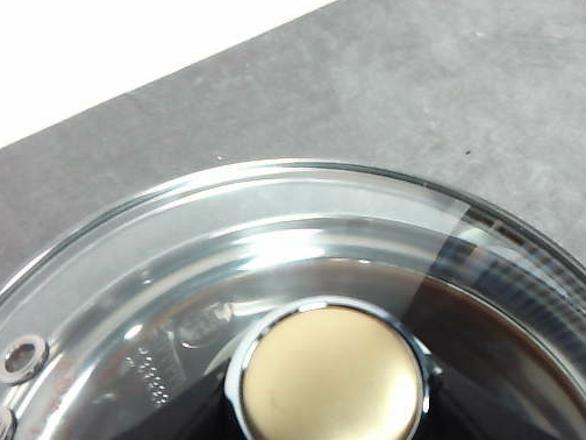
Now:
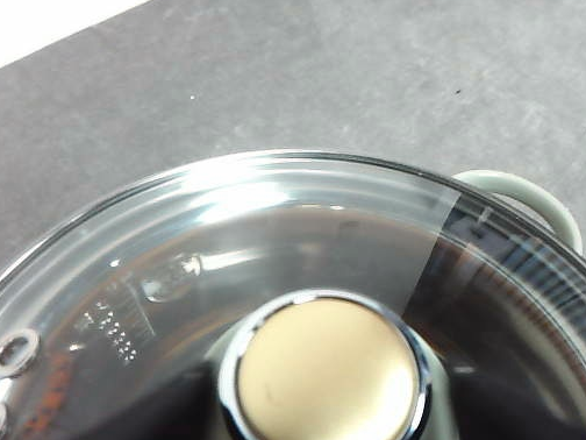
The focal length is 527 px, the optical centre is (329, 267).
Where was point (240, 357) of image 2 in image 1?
moved
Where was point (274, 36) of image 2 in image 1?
[296, 102]
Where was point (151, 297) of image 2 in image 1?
[186, 343]
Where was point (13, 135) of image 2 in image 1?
[53, 192]
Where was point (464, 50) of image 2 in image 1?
[473, 114]
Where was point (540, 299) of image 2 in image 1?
[551, 349]
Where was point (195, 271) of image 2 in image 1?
[227, 318]
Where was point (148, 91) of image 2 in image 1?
[178, 152]
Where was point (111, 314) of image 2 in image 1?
[149, 359]
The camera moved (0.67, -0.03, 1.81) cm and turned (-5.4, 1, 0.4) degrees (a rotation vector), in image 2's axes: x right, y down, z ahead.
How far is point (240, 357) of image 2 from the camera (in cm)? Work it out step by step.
Same point in image 1: it moved, so can't triangulate
Depth by eye ≈ 11.9 cm
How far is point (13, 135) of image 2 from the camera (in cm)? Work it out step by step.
Same point in image 1: (53, 192)
Lens distortion: small
Corrected for the turn = (53, 192) rotated by (5.4, -1, -0.4) degrees = (35, 142)
Shift in x = 35 − 13 = 22 px
Pixels from centre = 35 − 329 = -294 px
Depth = (focal length × move right − pixels from centre × move ahead) / shift = (527 × 0.67 − (-294) × 1.81) / 22 = (353.09 − (-532.14)) / 22 = 885.23 / 22 = 40.2 cm
